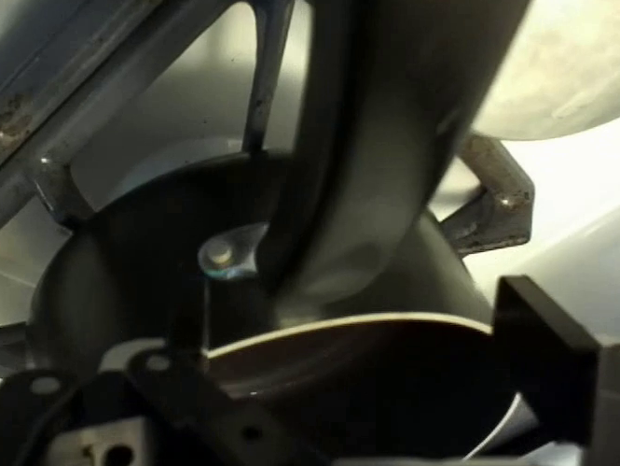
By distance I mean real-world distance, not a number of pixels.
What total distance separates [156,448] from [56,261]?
149mm

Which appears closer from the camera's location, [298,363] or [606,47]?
[606,47]

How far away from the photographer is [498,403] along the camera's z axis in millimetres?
277

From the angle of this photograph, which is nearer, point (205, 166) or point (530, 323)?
point (530, 323)

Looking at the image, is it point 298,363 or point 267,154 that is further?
point 298,363

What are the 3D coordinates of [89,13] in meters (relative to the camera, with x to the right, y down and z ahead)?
(-0.075, -0.075, 0.225)

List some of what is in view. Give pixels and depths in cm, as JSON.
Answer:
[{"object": "handle", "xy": [413, 72], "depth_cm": 10.1}]

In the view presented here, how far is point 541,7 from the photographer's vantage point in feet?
0.80

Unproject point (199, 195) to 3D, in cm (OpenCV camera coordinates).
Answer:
(-3.7, -1.2, 22.6)

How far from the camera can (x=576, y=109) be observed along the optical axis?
286mm

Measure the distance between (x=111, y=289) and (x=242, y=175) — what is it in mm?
58

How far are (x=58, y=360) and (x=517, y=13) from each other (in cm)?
17.7

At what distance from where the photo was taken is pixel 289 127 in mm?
285

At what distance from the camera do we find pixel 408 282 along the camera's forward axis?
0.684 ft

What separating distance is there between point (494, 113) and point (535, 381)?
0.15 meters

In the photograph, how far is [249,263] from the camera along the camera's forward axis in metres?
0.20

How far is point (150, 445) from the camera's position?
0.11m

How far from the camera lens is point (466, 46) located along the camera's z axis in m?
0.10
